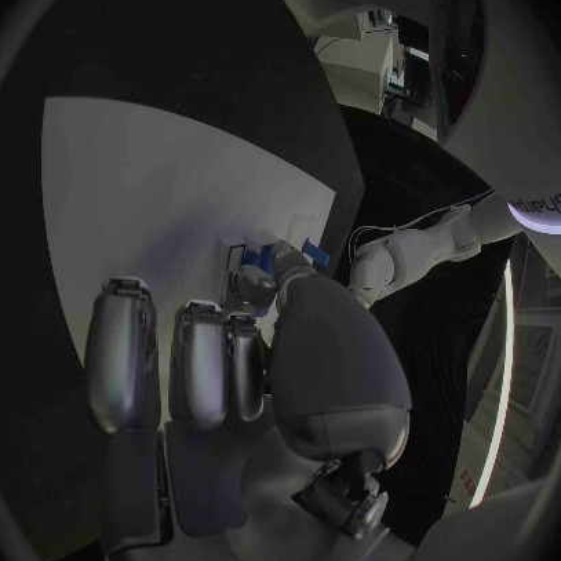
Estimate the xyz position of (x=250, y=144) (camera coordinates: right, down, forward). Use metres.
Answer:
(-0.022, -0.086, 0.129)

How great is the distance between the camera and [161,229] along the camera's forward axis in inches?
3.77

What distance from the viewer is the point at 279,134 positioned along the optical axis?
0.500 ft

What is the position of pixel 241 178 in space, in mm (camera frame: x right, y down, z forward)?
(-29, -65, 137)

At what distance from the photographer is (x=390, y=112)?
1.553 metres

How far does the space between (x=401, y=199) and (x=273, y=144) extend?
129.6 cm

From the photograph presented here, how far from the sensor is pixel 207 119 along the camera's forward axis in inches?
3.61

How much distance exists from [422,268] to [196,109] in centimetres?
54.1

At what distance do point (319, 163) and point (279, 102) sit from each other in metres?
0.124

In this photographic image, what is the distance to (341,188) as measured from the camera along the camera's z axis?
382 millimetres

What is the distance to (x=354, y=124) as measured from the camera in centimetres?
114.4

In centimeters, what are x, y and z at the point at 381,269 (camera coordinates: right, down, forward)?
(24.3, -2.3, 41.3)

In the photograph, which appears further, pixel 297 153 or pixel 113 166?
pixel 297 153

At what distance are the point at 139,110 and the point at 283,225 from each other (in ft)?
0.588

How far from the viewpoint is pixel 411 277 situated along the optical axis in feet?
1.360

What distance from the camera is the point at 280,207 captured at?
0.202 meters

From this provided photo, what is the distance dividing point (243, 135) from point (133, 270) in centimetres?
10.7

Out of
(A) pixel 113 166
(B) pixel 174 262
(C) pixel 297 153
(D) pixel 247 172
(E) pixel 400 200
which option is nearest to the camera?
(A) pixel 113 166

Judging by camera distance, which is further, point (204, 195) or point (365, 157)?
point (365, 157)

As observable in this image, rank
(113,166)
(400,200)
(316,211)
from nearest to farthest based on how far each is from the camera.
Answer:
(113,166), (316,211), (400,200)

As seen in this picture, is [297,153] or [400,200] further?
[400,200]

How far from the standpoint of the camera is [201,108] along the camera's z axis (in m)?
0.085

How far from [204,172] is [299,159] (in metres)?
0.129
